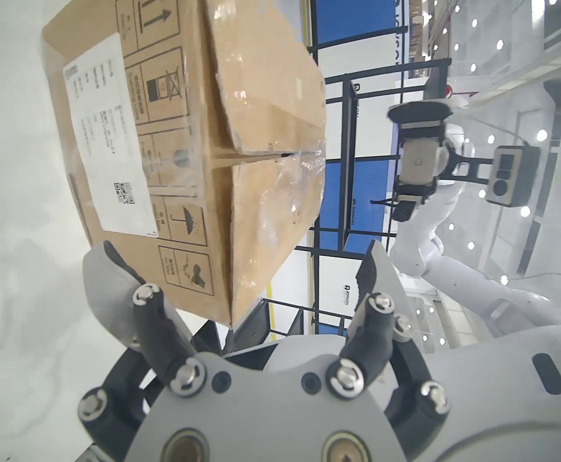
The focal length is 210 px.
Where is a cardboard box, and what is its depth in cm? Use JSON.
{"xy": [189, 113], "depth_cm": 10.8}
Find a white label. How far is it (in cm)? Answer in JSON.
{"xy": [96, 81], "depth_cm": 12.9}
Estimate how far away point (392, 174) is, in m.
2.675
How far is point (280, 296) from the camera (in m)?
2.376
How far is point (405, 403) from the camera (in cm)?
6.5
